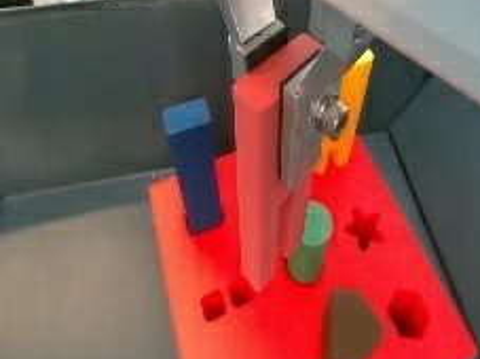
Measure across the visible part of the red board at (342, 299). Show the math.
True span ≈ 23.3 cm
Edge pixels: (177, 333), (438, 281)
Apparent span = √((438 − 177)² + (333 − 281)²) = 266 px
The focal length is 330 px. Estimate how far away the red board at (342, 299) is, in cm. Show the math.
Depth = focal length × true span ÷ apparent span = 330 × 23.3 ÷ 266 = 28.9 cm
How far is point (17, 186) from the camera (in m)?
0.386
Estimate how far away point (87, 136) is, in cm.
37.2
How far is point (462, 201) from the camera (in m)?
0.353
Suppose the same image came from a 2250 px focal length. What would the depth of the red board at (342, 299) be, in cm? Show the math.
Depth = focal length × true span ÷ apparent span = 2250 × 23.3 ÷ 266 = 197.1 cm
